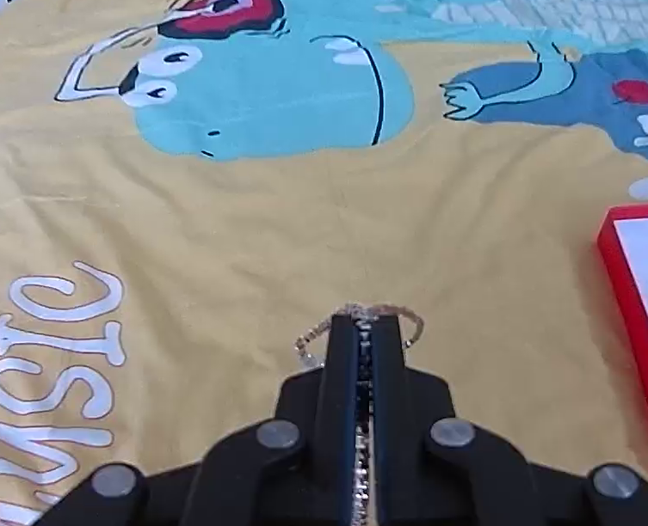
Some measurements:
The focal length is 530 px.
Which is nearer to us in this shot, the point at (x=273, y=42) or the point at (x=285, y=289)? The point at (x=285, y=289)
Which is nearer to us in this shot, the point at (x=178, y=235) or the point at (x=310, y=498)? The point at (x=310, y=498)
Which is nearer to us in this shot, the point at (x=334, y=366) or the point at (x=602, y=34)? The point at (x=334, y=366)
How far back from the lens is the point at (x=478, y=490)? ~6.9cm
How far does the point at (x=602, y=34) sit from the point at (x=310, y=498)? ~73.6cm
